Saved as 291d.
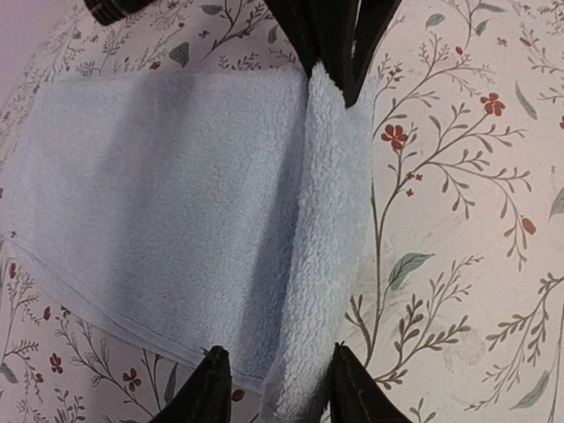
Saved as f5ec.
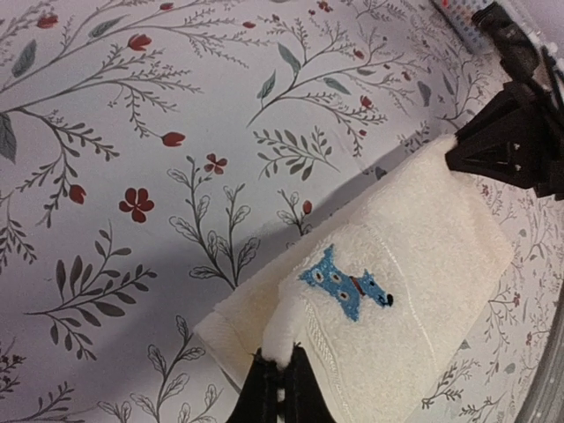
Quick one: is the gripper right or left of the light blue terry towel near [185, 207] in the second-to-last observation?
Right
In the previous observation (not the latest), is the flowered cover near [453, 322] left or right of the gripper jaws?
Right
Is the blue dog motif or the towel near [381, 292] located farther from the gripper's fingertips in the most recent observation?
The towel
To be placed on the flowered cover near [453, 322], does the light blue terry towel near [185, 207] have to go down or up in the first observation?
Down
